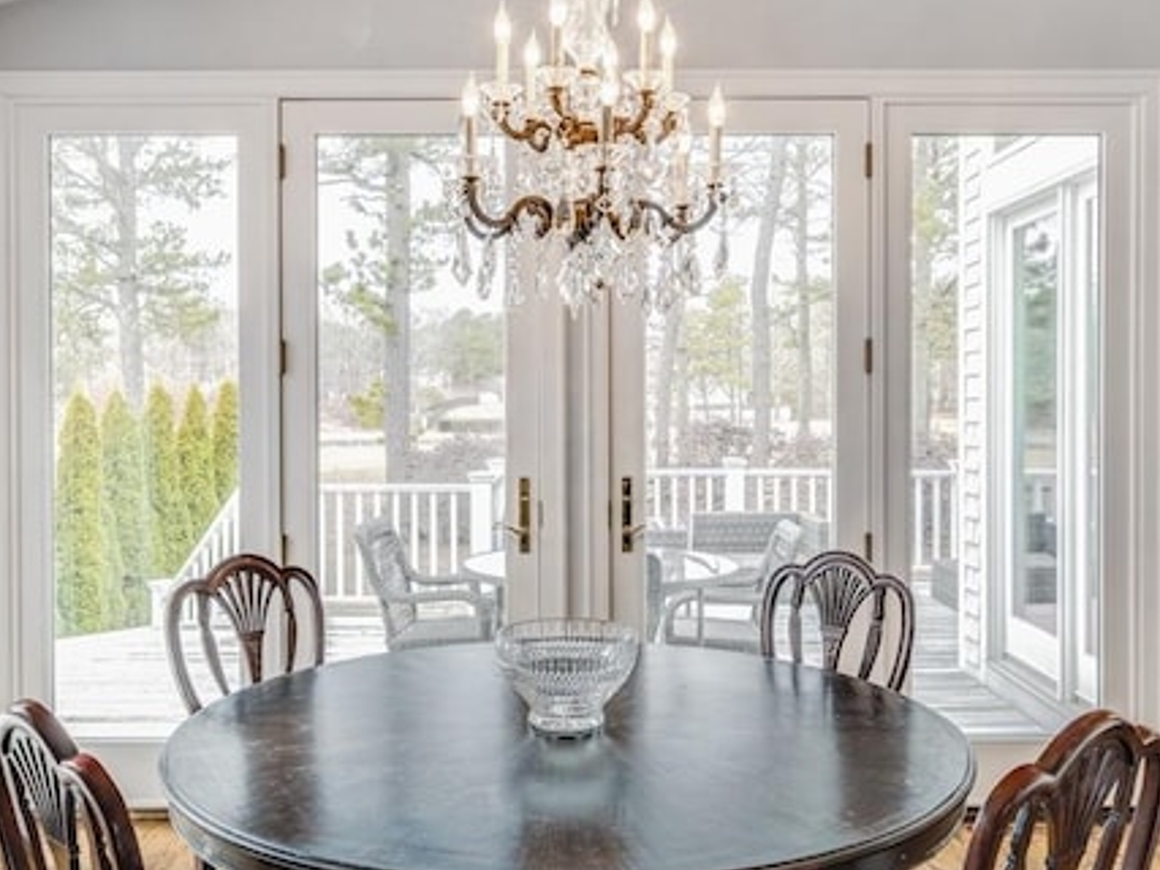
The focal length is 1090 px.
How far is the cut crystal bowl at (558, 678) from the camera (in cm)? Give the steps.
Opposite edges: (495, 645), (640, 645)
Actual size ~ 25.8 cm
Size in the image = 640 - 495 = 145 px
Depth = focal length * actual size / size in the image = 1090 * 25.8 / 145 = 193.9 cm
